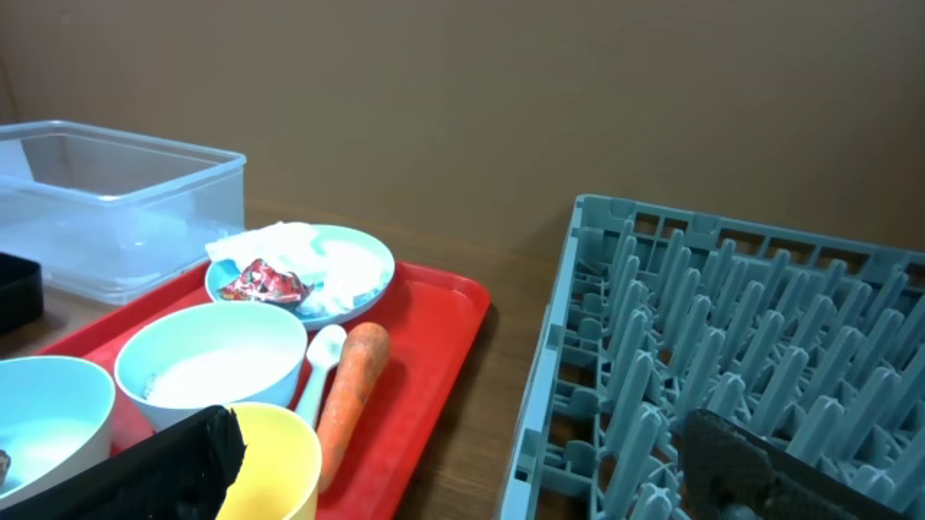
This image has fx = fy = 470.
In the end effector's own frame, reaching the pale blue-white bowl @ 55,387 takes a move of 10.1 inches left, 4.9 inches down and 6.3 inches forward.
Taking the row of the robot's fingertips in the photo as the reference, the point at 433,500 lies below it.
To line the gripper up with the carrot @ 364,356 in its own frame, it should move 2.8 inches left and 5.5 inches down.
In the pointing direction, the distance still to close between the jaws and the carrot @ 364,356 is 8.5 inches.
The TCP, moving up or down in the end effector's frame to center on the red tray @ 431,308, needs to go 6.9 inches down.
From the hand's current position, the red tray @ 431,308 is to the left.
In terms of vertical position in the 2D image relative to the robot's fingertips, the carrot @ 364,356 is further up.
